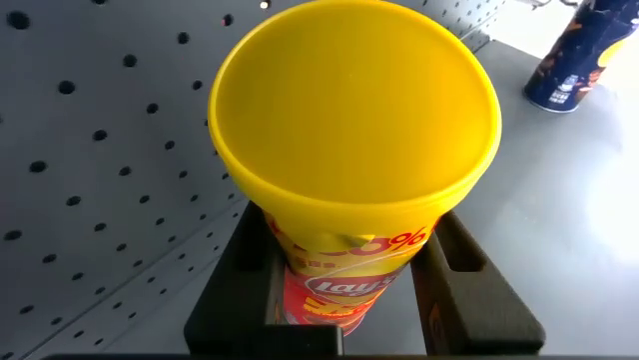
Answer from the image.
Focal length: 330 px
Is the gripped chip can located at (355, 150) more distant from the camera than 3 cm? Yes
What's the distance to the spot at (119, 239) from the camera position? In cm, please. Close to 20.0 cm.
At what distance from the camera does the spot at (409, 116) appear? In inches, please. Close to 2.5 in.
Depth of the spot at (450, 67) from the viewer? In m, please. Around 0.070 m.
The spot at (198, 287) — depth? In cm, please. Approximately 26.6 cm.
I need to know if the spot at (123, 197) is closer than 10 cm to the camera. No
